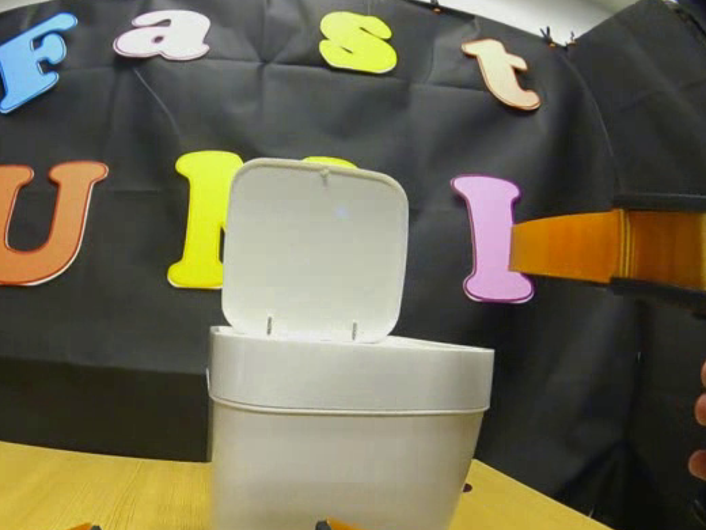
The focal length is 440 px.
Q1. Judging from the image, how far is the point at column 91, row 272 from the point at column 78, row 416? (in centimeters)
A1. 29.4

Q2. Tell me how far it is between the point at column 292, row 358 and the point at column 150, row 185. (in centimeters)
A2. 63.3

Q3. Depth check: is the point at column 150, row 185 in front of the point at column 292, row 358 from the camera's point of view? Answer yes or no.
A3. no

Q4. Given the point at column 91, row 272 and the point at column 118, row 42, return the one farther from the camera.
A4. point at column 118, row 42

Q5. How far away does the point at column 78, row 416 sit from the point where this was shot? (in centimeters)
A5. 58.5

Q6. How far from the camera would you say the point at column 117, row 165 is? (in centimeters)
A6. 70.6

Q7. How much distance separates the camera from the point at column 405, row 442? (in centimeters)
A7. 24.5

